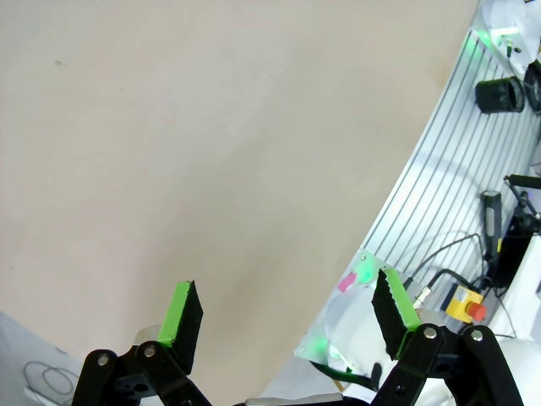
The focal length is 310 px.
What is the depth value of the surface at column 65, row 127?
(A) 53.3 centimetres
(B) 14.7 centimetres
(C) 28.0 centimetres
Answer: (C)
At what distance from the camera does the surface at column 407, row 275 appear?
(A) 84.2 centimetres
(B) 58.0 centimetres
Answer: (B)
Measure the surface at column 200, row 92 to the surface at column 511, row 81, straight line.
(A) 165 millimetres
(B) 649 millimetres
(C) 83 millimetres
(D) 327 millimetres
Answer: (B)
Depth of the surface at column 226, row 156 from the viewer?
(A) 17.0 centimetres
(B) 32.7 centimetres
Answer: (B)
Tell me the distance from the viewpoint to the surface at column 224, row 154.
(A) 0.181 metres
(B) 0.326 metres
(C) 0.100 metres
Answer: (B)
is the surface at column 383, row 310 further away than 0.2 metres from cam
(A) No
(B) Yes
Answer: (A)
